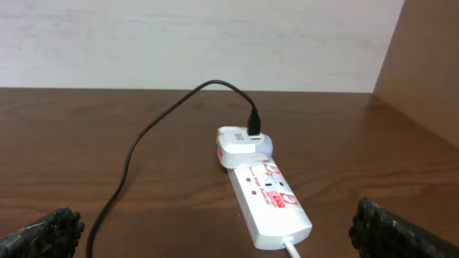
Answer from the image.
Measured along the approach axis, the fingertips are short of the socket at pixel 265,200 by 0.18 meters.
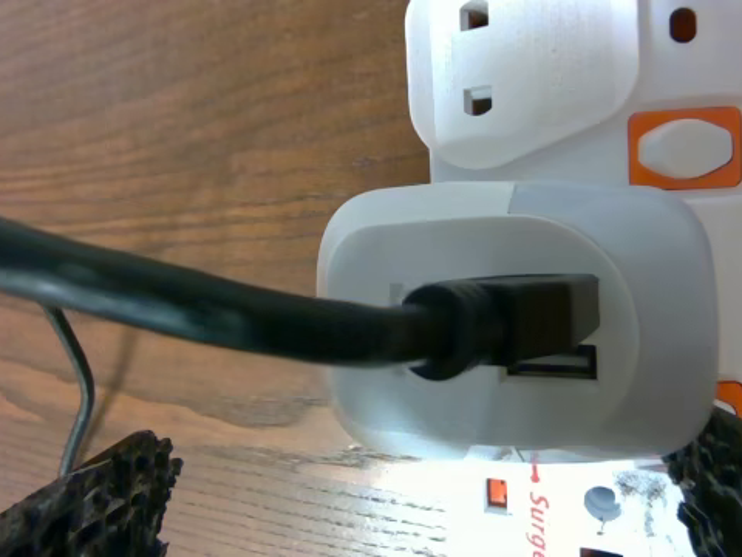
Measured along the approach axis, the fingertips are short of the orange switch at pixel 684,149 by 0.03 meters.
